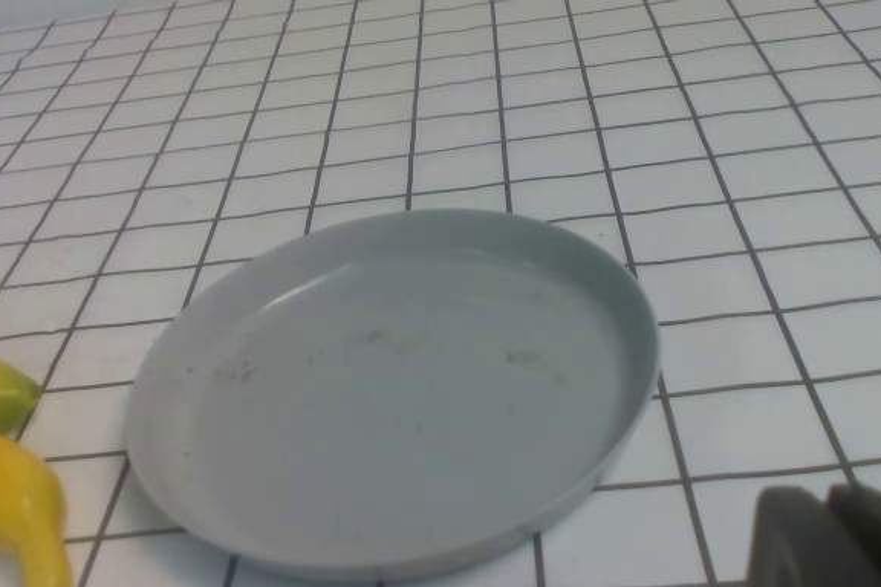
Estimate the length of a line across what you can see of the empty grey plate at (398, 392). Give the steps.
True size ≈ 19.7 cm
Edge pixels: (124, 432), (659, 362)
Apparent size = √((659 - 124)² + (432 - 362)²) = 540 px
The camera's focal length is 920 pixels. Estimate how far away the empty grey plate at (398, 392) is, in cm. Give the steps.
Distance = focal length · true size / apparent size = 920 · 19.7 / 540 = 33.6 cm
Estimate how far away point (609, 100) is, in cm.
55.0
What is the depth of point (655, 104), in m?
0.537
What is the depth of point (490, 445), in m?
0.336
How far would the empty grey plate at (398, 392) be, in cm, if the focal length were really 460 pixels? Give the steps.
Distance = focal length · true size / apparent size = 460 · 19.7 / 540 = 16.8 cm
